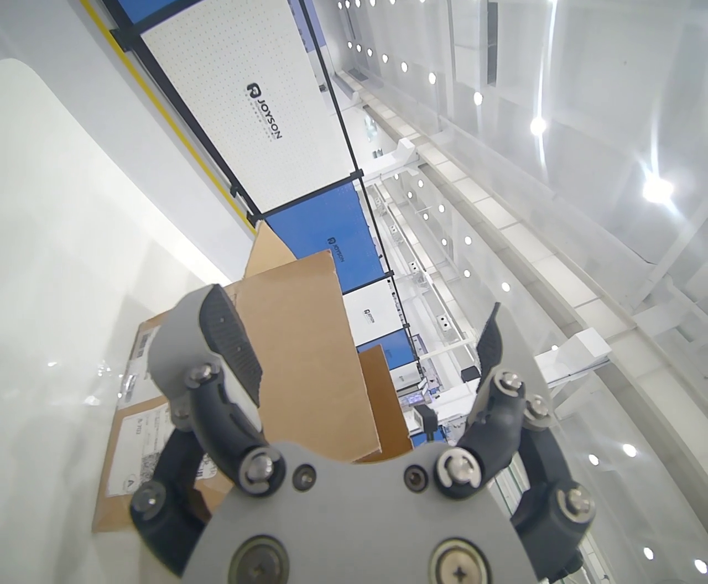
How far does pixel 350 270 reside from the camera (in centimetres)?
334.5

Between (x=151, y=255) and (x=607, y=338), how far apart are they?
29.859 feet

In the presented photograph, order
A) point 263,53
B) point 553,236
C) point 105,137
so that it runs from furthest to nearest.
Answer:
point 553,236 > point 263,53 > point 105,137

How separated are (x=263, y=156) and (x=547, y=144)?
28.543 feet

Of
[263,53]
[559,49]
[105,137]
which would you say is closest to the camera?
[105,137]

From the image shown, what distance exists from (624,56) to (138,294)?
8991 millimetres

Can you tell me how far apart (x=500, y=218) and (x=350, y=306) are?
7517 millimetres

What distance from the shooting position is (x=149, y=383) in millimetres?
283

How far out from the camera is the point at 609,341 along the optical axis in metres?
6.449

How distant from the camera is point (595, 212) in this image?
684.4 cm

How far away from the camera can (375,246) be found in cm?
313.9

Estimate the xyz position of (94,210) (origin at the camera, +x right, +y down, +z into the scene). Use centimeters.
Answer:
(-36.4, -11.0, 33.7)

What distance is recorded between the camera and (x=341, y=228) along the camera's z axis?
286.1 centimetres

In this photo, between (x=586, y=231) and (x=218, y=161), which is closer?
(x=218, y=161)

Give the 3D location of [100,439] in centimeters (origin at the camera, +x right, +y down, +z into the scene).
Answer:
(-26.8, 15.1, 25.1)

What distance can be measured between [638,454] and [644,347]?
285.8 centimetres

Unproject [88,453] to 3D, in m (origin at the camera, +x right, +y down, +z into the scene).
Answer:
(-0.267, 0.157, 0.235)

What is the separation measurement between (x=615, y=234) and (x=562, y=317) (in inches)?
102.99

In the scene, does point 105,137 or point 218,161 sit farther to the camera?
point 218,161

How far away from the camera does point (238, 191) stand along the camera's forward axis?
7.662ft

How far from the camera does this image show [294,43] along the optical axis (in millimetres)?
1703

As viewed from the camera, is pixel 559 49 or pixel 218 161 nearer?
pixel 218 161

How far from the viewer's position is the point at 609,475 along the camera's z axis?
7.030 m
